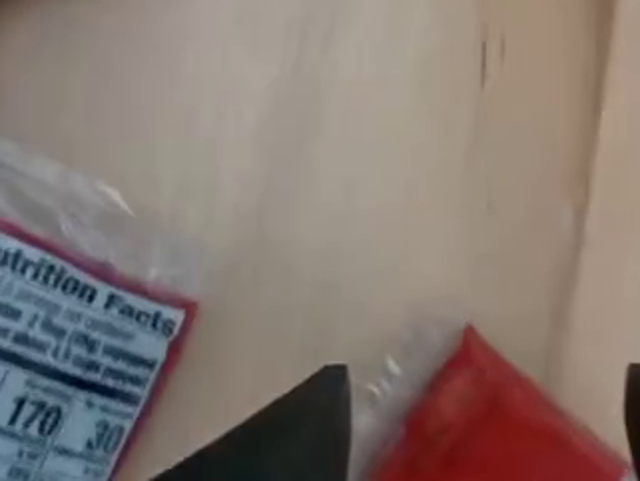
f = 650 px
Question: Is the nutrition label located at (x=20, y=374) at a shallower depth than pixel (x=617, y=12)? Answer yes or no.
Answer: Yes.

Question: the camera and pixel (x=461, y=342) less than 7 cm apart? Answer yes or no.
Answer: No.

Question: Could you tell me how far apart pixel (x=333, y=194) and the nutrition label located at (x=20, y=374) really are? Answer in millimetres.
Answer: The distance is about 68 mm.

